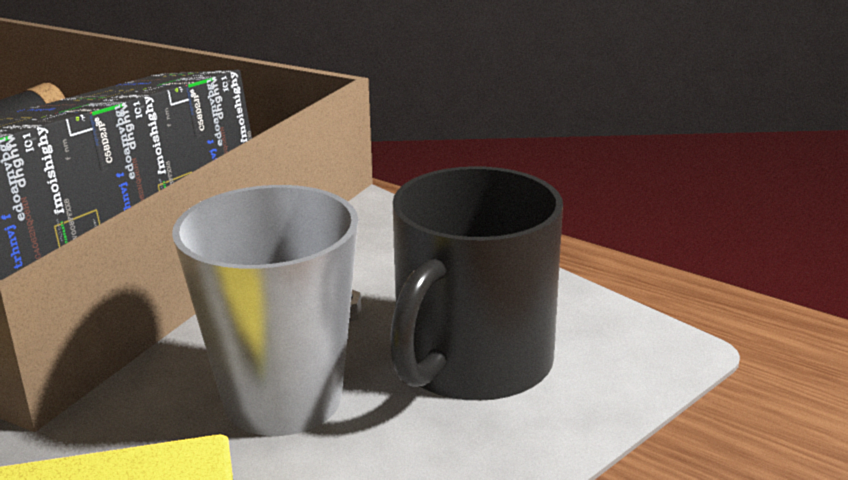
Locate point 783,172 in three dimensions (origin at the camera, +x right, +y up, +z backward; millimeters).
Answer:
(985, 185, -2774)

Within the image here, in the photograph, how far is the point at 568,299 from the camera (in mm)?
553

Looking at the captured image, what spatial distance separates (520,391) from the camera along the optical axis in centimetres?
47.8

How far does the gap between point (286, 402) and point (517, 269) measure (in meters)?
0.117

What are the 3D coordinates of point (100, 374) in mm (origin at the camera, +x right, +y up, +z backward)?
(-156, -65, -488)

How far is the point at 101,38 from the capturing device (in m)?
0.746

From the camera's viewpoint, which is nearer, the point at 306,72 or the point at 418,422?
the point at 418,422

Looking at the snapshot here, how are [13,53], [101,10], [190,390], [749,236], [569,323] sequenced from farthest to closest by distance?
[101,10] → [749,236] → [13,53] → [569,323] → [190,390]

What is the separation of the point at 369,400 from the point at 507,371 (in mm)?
66

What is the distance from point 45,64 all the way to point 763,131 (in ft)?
8.563

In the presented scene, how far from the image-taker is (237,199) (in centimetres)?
46.3

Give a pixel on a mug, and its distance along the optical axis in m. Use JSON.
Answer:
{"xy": [475, 281], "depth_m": 0.444}

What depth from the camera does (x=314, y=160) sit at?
619 millimetres

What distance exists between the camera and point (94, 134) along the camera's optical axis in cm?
53.0

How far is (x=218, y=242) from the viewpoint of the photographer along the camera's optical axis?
46.2 cm

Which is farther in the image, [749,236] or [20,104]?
[749,236]

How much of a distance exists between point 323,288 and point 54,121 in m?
0.189

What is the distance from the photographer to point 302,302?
0.414 metres
